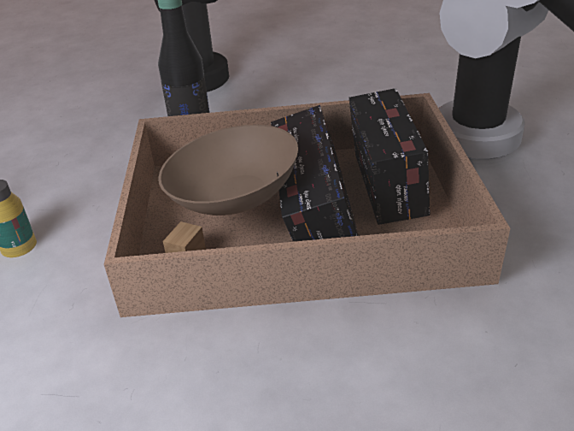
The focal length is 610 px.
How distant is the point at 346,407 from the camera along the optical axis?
1.767ft

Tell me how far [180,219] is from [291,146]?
0.176 m

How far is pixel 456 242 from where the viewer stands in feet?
2.003

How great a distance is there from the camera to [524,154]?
845 mm

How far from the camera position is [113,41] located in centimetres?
127.8

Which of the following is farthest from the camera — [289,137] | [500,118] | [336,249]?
[500,118]

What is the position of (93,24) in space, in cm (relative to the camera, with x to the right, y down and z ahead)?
(-44.0, -43.4, 137.1)

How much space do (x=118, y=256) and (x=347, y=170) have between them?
0.348 m

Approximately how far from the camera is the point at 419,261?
2.041ft

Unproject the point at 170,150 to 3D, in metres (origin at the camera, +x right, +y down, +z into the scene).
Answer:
(-0.164, -0.092, 0.854)

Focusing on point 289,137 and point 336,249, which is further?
point 289,137

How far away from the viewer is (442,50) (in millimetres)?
1137

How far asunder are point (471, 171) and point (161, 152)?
41.9cm

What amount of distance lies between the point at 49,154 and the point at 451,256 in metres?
0.620

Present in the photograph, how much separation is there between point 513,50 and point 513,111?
11.5 cm

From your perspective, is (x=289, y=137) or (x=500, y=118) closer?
(x=289, y=137)

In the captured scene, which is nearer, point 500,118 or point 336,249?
point 336,249

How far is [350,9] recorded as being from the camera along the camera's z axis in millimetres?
1342

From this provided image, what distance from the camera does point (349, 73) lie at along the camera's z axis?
3.558 ft

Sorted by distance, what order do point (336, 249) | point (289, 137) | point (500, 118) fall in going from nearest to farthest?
point (336, 249) < point (289, 137) < point (500, 118)

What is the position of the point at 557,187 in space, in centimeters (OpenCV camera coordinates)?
(34.0, -3.5, 78.1)

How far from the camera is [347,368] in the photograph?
1.878 feet

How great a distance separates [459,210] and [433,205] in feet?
0.124
